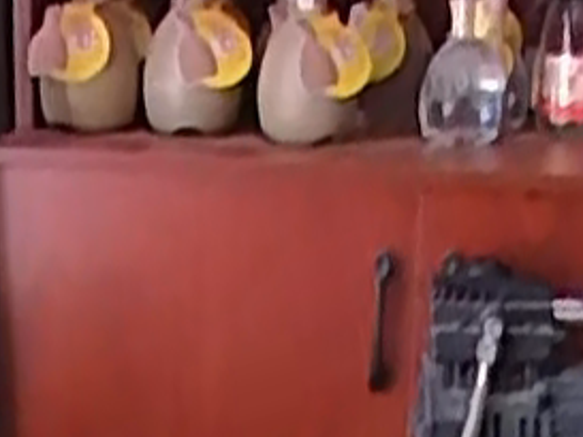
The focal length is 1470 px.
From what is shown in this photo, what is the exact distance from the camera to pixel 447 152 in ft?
4.632

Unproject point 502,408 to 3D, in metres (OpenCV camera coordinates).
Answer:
(0.167, 0.149, 1.149)

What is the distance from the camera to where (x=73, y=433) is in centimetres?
145.7

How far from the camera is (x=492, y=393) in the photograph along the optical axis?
114.5cm

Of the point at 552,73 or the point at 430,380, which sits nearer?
the point at 430,380

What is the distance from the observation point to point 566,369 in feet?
3.813

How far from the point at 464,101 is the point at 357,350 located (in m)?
0.267

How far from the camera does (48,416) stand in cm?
144.6

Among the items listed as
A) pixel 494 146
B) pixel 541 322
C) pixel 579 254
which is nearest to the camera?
pixel 541 322

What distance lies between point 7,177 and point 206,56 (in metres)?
0.228

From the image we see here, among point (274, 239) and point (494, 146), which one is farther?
point (494, 146)

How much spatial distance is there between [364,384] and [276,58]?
0.320 meters

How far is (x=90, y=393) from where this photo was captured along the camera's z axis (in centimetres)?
144.6

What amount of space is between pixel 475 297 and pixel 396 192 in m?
0.218

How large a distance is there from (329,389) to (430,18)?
412 millimetres

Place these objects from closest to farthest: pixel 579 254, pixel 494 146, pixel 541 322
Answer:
pixel 541 322, pixel 579 254, pixel 494 146

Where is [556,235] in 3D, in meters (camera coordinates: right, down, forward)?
(0.236, 0.015, 1.309)

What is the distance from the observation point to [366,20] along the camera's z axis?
4.795 feet

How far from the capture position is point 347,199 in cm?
133.9

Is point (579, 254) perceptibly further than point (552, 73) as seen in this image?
No

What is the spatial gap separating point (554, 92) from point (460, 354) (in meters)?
0.414

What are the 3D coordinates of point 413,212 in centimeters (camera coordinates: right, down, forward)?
(11.2, -0.6, 135.7)

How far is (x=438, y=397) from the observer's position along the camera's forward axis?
3.832ft
